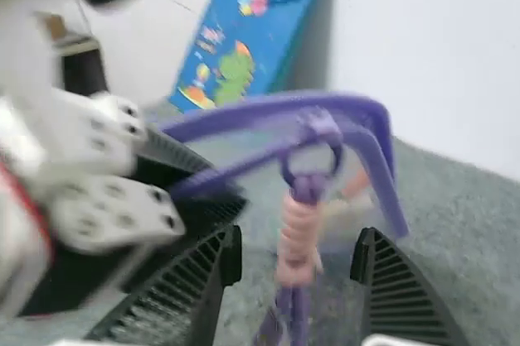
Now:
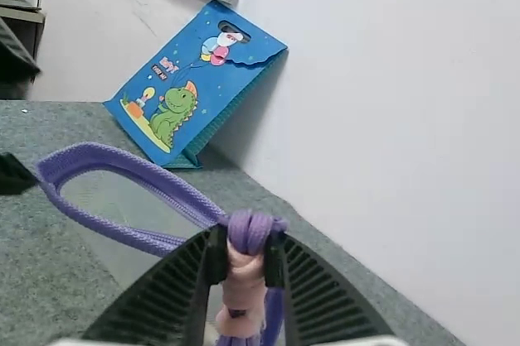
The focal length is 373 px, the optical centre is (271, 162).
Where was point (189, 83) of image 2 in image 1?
[238, 44]
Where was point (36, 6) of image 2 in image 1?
[88, 33]
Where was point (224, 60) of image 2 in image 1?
[266, 4]
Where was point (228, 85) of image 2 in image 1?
[279, 29]
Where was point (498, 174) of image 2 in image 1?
out of view
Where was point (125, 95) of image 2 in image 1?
[181, 81]
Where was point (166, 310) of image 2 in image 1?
on the gripper
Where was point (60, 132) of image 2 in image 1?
hidden
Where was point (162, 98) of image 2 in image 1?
[216, 70]
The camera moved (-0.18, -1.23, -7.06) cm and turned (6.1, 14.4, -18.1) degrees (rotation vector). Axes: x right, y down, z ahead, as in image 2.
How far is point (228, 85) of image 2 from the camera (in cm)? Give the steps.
In image 1: (279, 29)
Lens distortion: small
Corrected for the turn = (279, 29) rotated by (-6.1, -14.4, 18.1) degrees = (221, 65)
Parallax in y = 65 − 85 = -20 px
Pixels from centre = 65 − 162 = -97 px
Depth = (focal length × move down − pixels from centre × move ahead) / parallax = (373 × (-1.23) − (-97) × (-7.06)) / (-20) = (-458.79 − 684.82) / (-20) = -1143.61 / (-20) = 57.2 cm
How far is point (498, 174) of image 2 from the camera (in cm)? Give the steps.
In image 1: out of view, so can't triangulate
Depth by eye ≈ 42.8 cm
